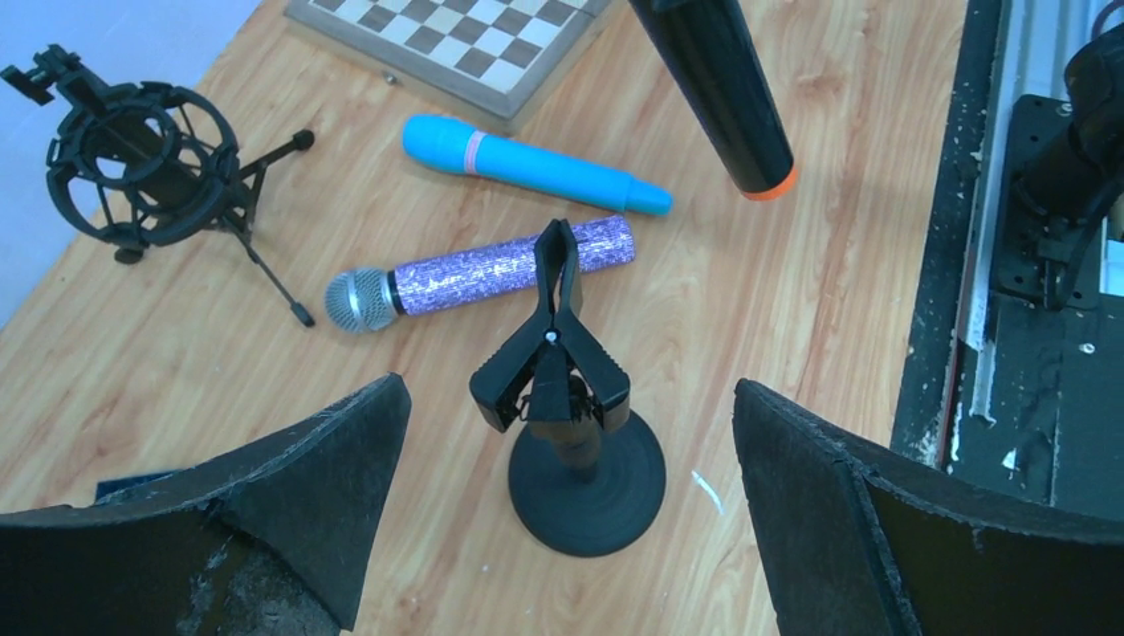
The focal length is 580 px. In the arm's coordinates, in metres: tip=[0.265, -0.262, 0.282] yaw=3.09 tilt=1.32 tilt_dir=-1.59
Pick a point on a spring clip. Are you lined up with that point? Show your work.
Spring clip: at (549, 347)
Spot straight below the gripper: (580, 427)
Gap right in the image ≈ -0.010 m
Gap up in the image ≈ 0.026 m
Image right, in the arm's axes = (cos(yaw), sin(yaw)) = (cos(3.09), sin(3.09)) = (-0.999, 0.052)
Image up, in the arm's axes = (-sin(yaw), cos(yaw)) = (-0.052, -0.999)
Move = gap right × image right + gap up × image up = -0.010 × (-0.999, 0.052) + 0.026 × (-0.052, -0.999) = (0.009, -0.026) m
Goal = tip + move = (0.265, -0.262) + (0.009, -0.026) = (0.274, -0.288) m
Distance to move = √(0.009² + (-0.026)²) = 0.028 m
Lined up (within 0.02 m)? 0.028 ≥ 0.02, so no
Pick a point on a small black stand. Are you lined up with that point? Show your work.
Small black stand: at (585, 480)
Spot straight below the gripper: (580, 427)
Gap right in the image ≈ -0.017 m
Gap up in the image ≈ 0.018 m, ignoring height (the point only appears below the landing spot because of the viewpoint)
Image right, in the arm's axes = (cos(yaw), sin(yaw)) = (cos(3.09), sin(3.09)) = (-0.999, 0.052)
Image up, in the arm's axes = (-sin(yaw), cos(yaw)) = (-0.052, -0.999)
Move = gap right × image right + gap up × image up = -0.017 × (-0.999, 0.052) + 0.018 × (-0.052, -0.999) = (0.016, -0.019) m
Goal = tip + move = (0.265, -0.262) + (0.016, -0.019) = (0.281, -0.281) m
Distance to move = √(0.016² + (-0.019)²) = 0.025 m
Lined up (within 0.02 m)? 0.025 ≥ 0.02, so no
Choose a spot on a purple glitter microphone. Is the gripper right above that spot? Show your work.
Purple glitter microphone: at (497, 273)
Spot straight below the gripper: (580, 427)
Gap right in the image ≈ -0.082 m
Gap up in the image ≈ 0.169 m
Image right, in the arm's axes = (cos(yaw), sin(yaw)) = (cos(3.09), sin(3.09)) = (-0.999, 0.052)
Image up, in the arm's axes = (-sin(yaw), cos(yaw)) = (-0.052, -0.999)
Move = gap right × image right + gap up × image up = -0.082 × (-0.999, 0.052) + 0.169 × (-0.052, -0.999) = (0.073, -0.173) m
Goal = tip + move = (0.265, -0.262) + (0.073, -0.173) = (0.338, -0.435) m
Distance to move = √(0.073² + (-0.173)²) = 0.188 m
Lined up (within 0.02 m)? 0.188 ≥ 0.02, so no
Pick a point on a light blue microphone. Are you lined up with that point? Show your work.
Light blue microphone: at (530, 158)
Spot straight below the gripper: (580, 427)
Gap right in the image ≈ -0.060 m
Gap up in the image ≈ 0.275 m
Image right, in the arm's axes = (cos(yaw), sin(yaw)) = (cos(3.09), sin(3.09)) = (-0.999, 0.052)
Image up, in the arm's axes = (-sin(yaw), cos(yaw)) = (-0.052, -0.999)
Move = gap right × image right + gap up × image up = -0.060 × (-0.999, 0.052) + 0.275 × (-0.052, -0.999) = (0.046, -0.278) m
Goal = tip + move = (0.265, -0.262) + (0.046, -0.278) = (0.311, -0.540) m
Distance to move = √(0.046² + (-0.278)²) = 0.282 m
Lined up (within 0.02 m)? 0.282 ≥ 0.02, so no
